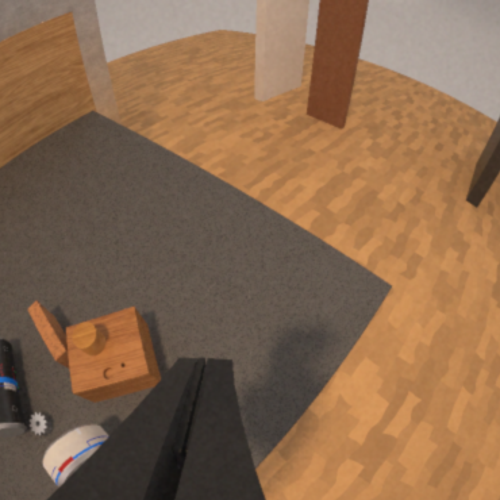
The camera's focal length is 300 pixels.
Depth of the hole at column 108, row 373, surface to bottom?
0.6 cm
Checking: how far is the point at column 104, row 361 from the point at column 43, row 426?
13.8 cm
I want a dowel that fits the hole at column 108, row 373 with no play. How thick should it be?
1.4 cm
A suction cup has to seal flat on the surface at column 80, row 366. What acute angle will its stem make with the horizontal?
90 deg
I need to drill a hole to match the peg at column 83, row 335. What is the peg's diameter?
3.1 cm
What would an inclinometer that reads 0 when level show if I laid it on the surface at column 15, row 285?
0 deg
